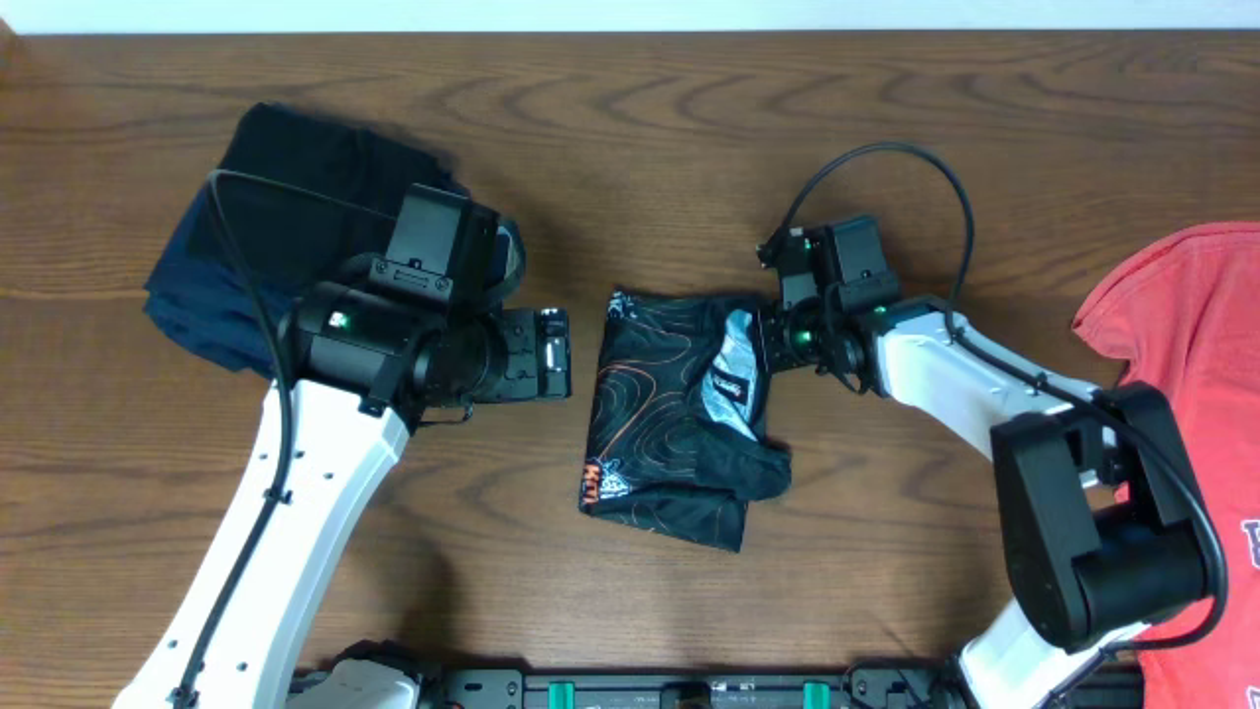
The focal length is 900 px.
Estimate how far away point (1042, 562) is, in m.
0.475
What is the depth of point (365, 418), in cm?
44.8
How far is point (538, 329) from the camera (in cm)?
63.9
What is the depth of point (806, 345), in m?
0.811
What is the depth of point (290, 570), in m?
0.420
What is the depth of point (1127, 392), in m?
0.490
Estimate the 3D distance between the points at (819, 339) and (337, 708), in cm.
47.9
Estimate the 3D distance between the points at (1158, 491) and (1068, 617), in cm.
8.2
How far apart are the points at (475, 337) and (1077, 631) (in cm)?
38.7
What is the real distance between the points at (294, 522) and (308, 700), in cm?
21.6
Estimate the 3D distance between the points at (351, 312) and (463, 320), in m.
0.125
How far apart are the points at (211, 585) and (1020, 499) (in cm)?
40.7
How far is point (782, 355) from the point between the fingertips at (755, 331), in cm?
10.5
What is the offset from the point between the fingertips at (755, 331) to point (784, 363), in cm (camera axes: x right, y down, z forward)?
1.4, 3.2, -10.0
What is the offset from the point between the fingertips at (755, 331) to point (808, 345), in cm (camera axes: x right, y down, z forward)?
2.9, 1.6, -13.2
